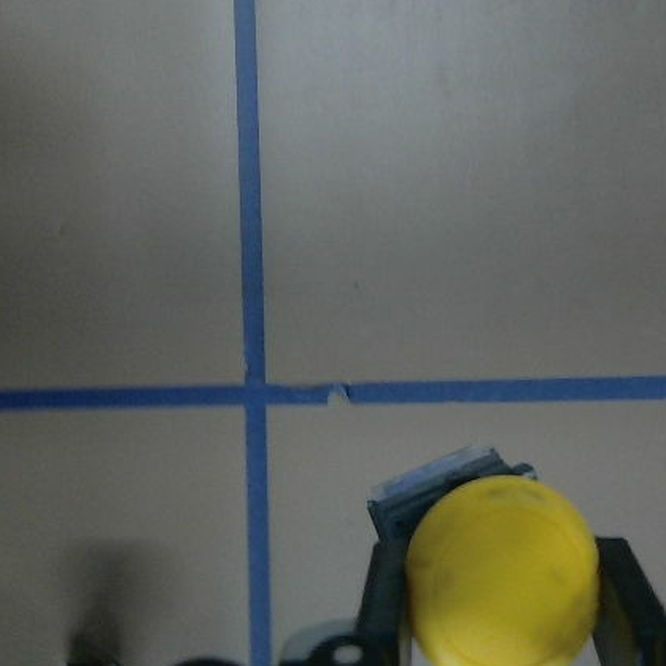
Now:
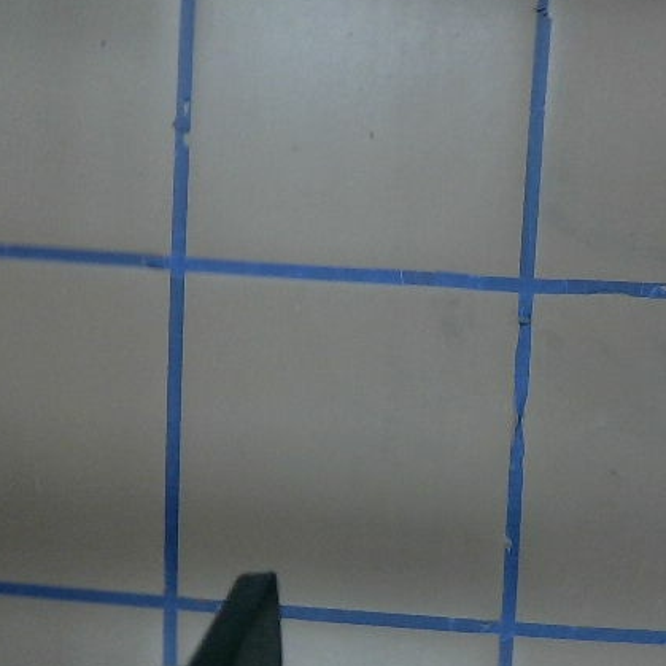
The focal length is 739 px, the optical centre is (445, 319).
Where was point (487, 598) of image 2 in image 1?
out of view
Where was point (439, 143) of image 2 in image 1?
out of view
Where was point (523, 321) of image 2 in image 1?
out of view
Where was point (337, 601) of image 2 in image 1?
[521, 367]
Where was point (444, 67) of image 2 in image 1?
out of view
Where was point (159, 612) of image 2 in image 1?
[243, 415]
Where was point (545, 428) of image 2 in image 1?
out of view
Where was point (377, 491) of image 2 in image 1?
[571, 179]
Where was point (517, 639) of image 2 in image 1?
out of view
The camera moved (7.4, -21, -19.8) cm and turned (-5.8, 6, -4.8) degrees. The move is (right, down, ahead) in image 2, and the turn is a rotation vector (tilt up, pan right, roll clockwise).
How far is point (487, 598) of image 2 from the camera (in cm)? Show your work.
Match in image 1: out of view, so can't triangulate
Estimated depth ≈ 51.5 cm
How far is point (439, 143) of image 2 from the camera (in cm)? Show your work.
Match in image 1: out of view, so can't triangulate
Estimated depth ≈ 49.7 cm
